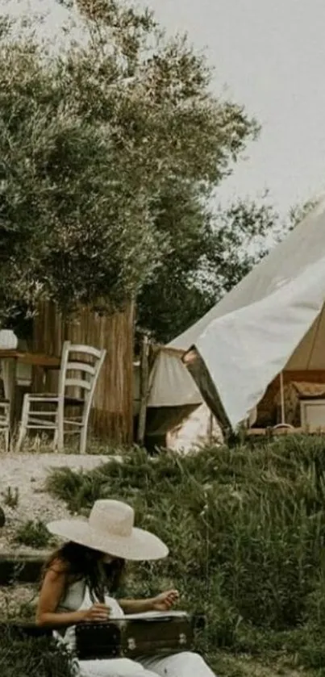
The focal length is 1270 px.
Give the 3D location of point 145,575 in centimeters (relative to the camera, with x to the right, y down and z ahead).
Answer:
(-9, 129, 690)

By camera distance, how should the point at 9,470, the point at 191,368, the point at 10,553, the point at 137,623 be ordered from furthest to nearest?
the point at 191,368 → the point at 9,470 → the point at 10,553 → the point at 137,623

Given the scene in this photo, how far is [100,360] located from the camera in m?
11.9

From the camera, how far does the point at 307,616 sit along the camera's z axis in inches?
247

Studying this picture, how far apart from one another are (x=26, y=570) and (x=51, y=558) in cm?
216

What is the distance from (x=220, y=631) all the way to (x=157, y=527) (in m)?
1.39

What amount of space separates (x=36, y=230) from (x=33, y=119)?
4.19 feet

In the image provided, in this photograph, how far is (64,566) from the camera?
443cm

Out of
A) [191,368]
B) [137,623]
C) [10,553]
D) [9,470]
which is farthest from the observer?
[191,368]

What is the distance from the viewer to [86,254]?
46.3 ft

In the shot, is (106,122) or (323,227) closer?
(323,227)

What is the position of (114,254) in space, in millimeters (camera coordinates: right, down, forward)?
(-531, -936, 14141)

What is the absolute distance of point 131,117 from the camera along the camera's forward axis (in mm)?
16281

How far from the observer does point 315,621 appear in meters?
6.20

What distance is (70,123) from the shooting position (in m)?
13.2

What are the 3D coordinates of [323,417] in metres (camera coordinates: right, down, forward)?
(1.66, 0.82, 13.07)

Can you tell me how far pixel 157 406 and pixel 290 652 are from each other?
32.2 feet

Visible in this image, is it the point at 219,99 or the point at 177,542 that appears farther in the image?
the point at 219,99

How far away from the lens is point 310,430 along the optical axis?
1093 centimetres

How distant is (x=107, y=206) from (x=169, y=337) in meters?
4.64

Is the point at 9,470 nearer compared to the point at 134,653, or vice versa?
the point at 134,653

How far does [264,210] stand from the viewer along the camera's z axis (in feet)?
65.4

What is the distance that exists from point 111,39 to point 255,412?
602cm
